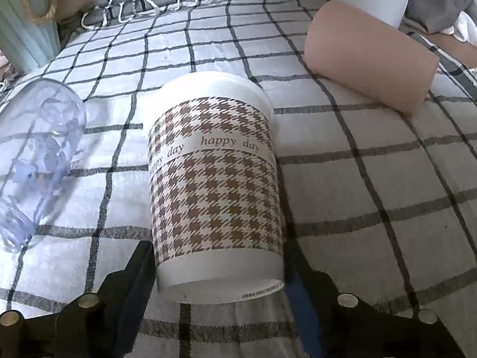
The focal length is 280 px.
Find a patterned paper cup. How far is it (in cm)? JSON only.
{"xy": [216, 228], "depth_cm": 9.4}
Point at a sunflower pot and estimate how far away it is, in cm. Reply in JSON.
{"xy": [16, 16], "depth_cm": 30.3}
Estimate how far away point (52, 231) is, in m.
0.166
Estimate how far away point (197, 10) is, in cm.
42.2
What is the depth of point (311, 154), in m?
0.181
